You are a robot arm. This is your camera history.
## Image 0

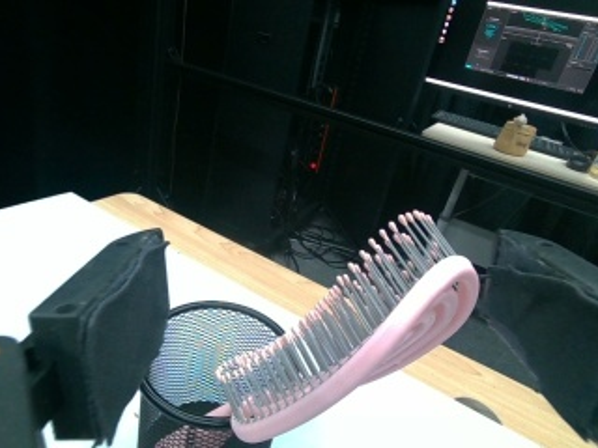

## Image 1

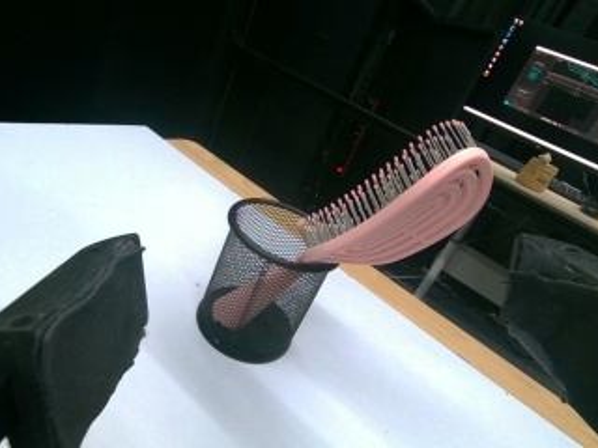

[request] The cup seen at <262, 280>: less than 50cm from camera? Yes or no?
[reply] Yes
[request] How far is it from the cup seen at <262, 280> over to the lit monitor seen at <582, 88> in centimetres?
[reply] 151.4cm
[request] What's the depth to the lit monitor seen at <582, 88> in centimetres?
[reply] 134.5cm
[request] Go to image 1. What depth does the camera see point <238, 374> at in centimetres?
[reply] 29.8cm
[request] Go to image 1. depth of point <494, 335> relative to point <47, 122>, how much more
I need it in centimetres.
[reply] 71.7cm
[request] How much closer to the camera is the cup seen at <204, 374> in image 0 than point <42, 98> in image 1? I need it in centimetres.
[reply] 89.0cm
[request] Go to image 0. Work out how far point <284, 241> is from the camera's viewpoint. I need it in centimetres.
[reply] 179.9cm
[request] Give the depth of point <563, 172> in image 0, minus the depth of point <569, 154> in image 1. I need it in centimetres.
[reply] -35.3cm
